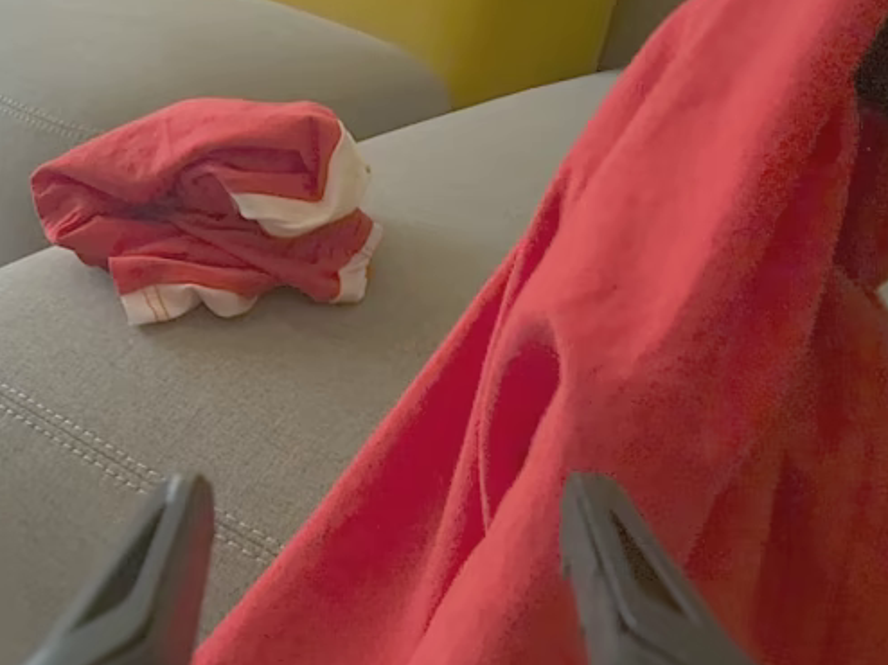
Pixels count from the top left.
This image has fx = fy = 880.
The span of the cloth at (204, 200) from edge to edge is 10 cm.
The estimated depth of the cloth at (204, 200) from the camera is 42 cm.
